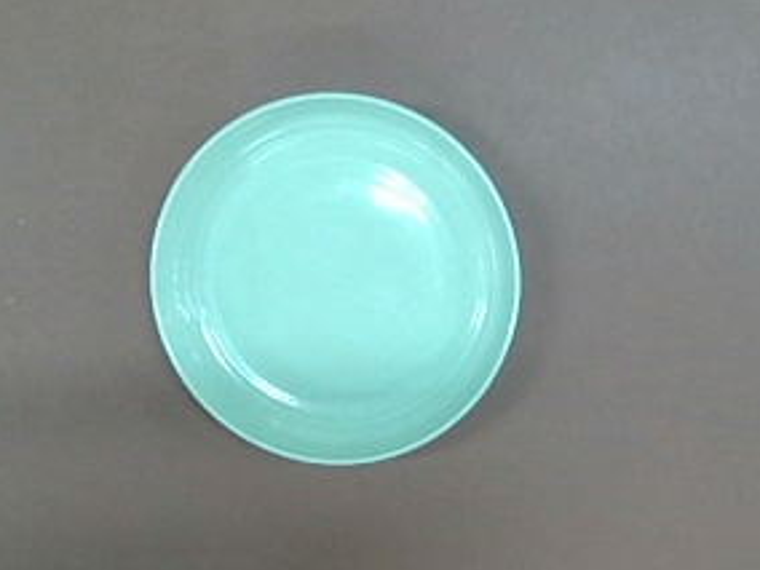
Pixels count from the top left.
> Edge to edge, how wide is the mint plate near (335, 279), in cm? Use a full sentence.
The real width of the mint plate near (335, 279) is roughly 19.9 cm.
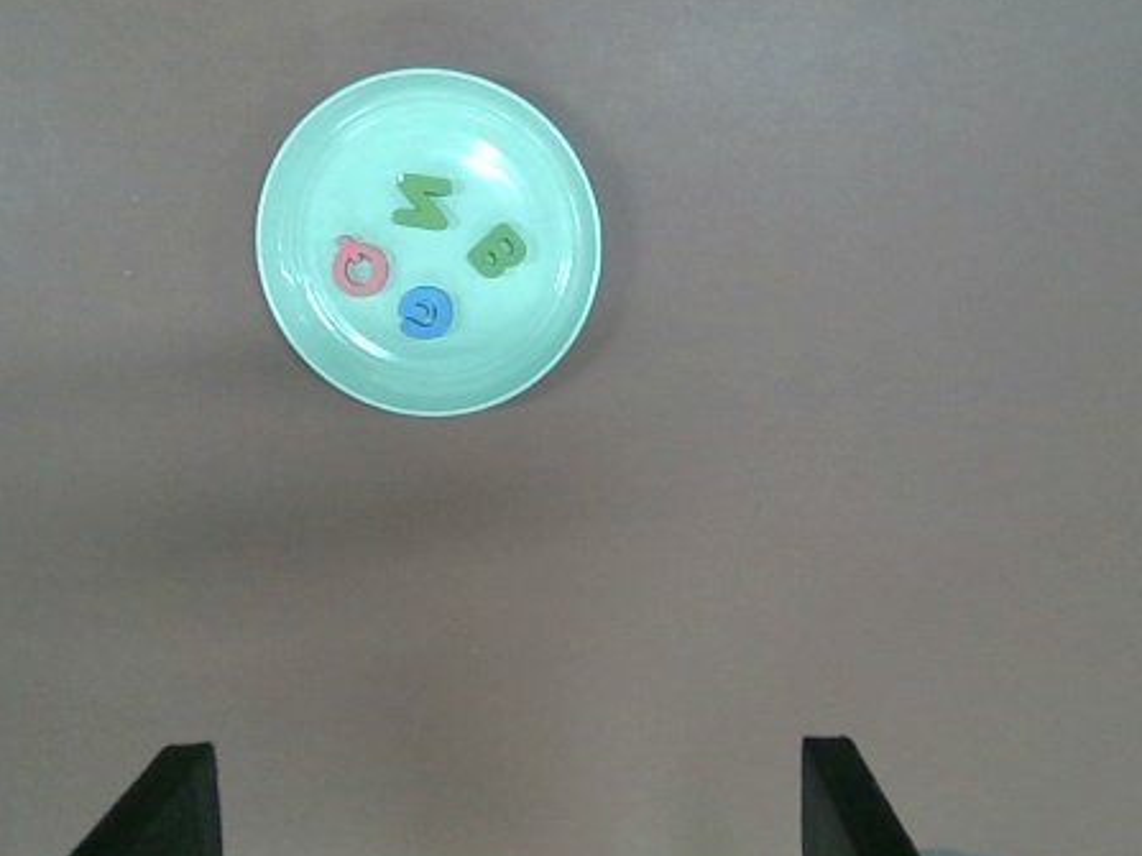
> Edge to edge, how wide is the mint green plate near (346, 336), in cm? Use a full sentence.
The real width of the mint green plate near (346, 336) is roughly 19.9 cm.
